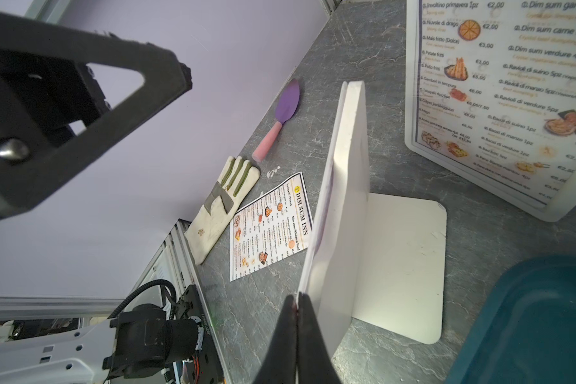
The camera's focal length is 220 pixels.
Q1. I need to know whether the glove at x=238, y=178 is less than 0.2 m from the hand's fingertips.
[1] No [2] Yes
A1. 1

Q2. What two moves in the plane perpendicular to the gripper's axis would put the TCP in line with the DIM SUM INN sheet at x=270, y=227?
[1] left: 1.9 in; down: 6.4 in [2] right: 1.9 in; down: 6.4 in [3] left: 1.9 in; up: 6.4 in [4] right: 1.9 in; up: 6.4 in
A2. 1

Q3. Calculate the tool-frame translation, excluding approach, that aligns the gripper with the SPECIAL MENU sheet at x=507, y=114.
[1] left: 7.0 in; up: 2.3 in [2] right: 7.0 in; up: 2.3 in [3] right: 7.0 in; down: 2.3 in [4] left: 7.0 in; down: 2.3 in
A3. 2

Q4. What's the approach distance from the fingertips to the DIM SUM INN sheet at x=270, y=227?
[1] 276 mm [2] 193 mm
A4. 1

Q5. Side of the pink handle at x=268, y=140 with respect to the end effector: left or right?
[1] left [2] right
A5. 1

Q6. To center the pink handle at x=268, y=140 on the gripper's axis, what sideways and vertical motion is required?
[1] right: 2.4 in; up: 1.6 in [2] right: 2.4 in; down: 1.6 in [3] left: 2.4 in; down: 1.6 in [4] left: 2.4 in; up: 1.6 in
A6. 3

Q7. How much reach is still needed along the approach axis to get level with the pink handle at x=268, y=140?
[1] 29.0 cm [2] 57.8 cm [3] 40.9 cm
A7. 3

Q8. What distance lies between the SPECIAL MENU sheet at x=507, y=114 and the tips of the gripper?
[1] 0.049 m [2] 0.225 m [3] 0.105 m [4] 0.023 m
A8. 2

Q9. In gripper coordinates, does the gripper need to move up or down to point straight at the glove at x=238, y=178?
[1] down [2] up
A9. 1

